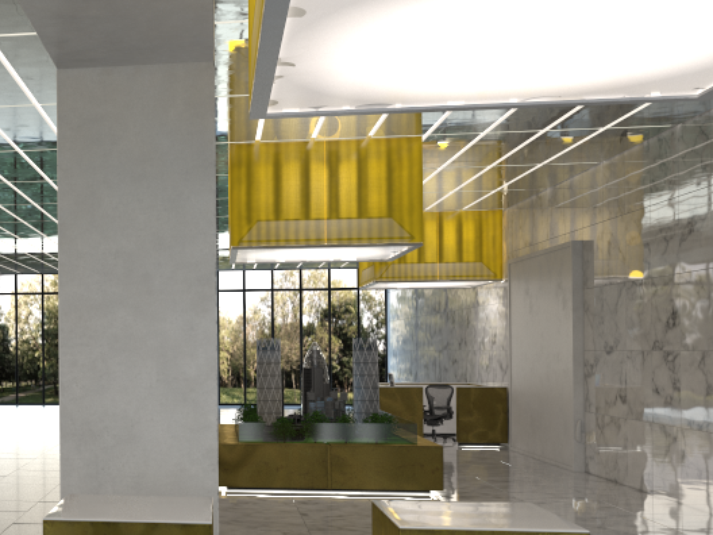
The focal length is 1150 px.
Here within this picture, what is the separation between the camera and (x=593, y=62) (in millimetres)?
7756

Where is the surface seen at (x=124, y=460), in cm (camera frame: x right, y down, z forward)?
(-227, 195, 1158)

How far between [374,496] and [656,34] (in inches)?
541

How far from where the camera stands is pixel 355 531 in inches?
630

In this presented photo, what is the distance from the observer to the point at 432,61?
741 centimetres

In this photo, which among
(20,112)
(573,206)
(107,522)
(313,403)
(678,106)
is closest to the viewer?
(107,522)

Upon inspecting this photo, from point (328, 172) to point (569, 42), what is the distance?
12.9 metres

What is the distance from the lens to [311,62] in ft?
23.7

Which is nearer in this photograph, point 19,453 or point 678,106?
point 678,106

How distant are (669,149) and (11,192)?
1240cm

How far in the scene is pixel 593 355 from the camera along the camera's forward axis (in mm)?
24485

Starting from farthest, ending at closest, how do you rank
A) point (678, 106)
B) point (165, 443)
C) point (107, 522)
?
point (678, 106)
point (165, 443)
point (107, 522)

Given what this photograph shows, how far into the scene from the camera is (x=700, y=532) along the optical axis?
17.1m

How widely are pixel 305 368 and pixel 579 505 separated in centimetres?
618

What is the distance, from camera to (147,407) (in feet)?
38.2

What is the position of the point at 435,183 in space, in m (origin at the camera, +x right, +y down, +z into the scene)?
(1.52, -1.73, 25.88)

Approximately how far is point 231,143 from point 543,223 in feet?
33.3

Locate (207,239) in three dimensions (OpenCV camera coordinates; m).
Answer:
(-1.46, -0.29, 11.83)

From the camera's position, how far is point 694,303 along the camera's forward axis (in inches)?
779

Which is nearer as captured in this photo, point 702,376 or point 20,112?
point 20,112

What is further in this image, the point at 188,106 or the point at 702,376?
the point at 702,376

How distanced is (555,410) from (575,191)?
4.52m

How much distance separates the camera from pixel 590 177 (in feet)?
81.3
